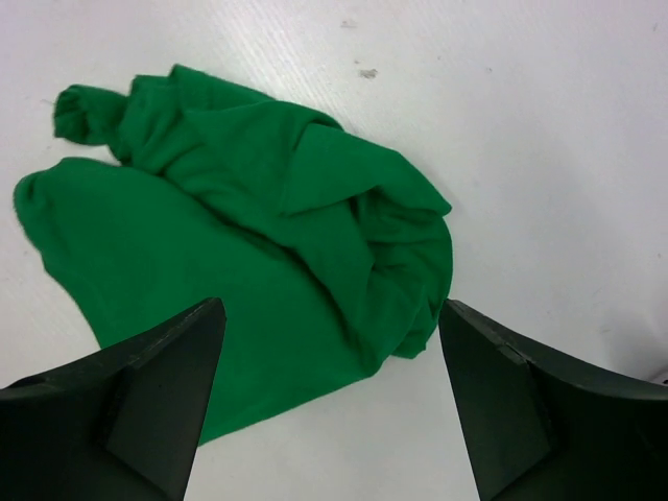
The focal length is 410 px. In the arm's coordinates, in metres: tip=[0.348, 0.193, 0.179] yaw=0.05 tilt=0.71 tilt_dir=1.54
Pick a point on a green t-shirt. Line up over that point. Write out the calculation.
Green t-shirt: pixel (240, 240)
Where the gripper would land: (319, 249)
Error right in the image ≈ -0.053 m
Error up in the image ≈ 0.008 m
Image right, in the arm's axes = (cos(yaw), sin(yaw)) = (cos(0.05), sin(0.05)) = (0.999, 0.050)
Image up, in the arm's axes = (-sin(yaw), cos(yaw)) = (-0.050, 0.999)
Move = error right × image right + error up × image up = -0.053 × (0.999, 0.050) + 0.008 × (-0.050, 0.999) = (-0.053, 0.005) m
Target = tip + move = (0.348, 0.193) + (-0.053, 0.005) = (0.295, 0.198) m
Length of the move = √((-0.053)² + 0.005²) = 0.053 m
Lined up before the move (within 0.02 m)? 0.053 ≥ 0.02, so no
